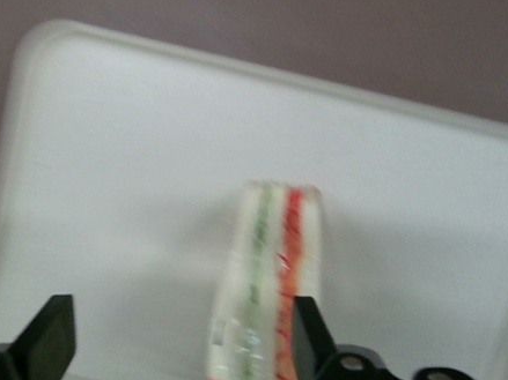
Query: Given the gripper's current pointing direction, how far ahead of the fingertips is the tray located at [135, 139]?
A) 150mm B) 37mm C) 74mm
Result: A
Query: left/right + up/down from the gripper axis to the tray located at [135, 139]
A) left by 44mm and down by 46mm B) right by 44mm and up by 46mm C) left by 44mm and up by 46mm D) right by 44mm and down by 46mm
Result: C
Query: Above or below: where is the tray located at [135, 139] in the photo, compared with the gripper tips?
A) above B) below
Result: A
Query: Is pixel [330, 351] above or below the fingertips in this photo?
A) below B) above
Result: A
